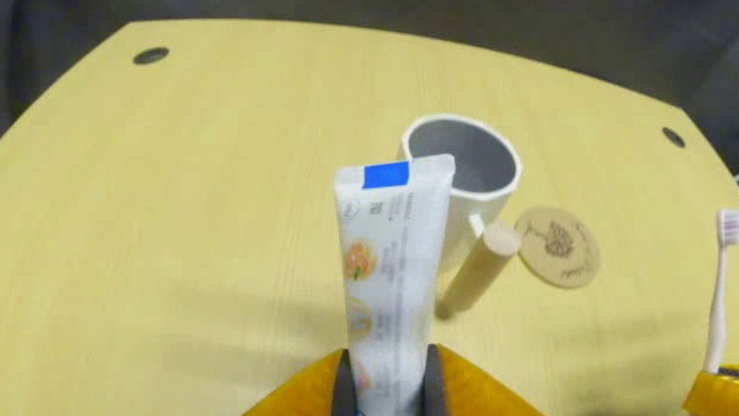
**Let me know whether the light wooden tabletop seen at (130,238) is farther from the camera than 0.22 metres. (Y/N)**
Y

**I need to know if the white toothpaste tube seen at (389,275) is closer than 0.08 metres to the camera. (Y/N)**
N

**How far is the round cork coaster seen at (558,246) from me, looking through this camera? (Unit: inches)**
Maybe 12.9 inches.

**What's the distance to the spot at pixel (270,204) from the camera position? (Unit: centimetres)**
The camera is 32.0 centimetres from the spot at pixel (270,204).

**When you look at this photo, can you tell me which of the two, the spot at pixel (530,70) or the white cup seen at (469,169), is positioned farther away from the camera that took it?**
I'd go with the spot at pixel (530,70).

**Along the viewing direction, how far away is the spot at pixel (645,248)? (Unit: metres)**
Its depth is about 0.346 metres.

